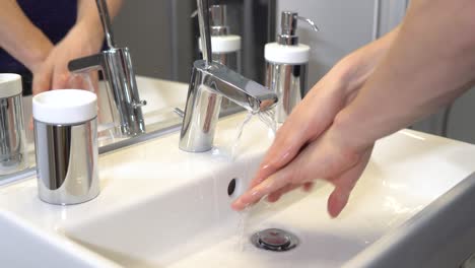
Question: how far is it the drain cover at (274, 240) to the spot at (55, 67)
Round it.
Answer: 34 centimeters

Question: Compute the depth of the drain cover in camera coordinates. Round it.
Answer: 108 centimeters

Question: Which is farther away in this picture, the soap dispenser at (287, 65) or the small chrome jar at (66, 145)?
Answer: The soap dispenser

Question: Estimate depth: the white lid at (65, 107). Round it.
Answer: 91 centimeters

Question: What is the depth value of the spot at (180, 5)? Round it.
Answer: 120 centimeters

